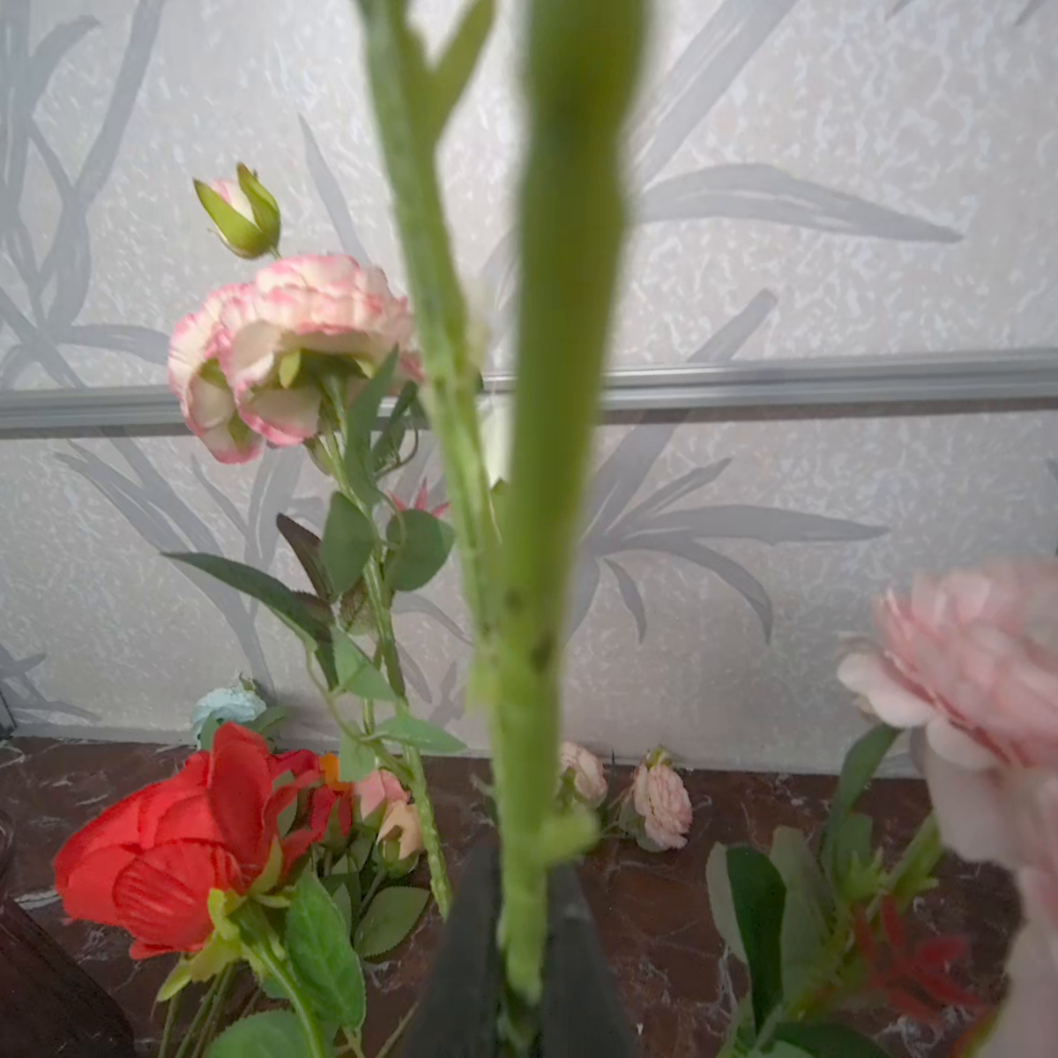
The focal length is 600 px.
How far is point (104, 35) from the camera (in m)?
0.479
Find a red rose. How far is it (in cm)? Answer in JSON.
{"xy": [187, 839], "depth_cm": 19.4}
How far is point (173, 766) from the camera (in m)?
0.693
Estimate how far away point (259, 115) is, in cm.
48.7
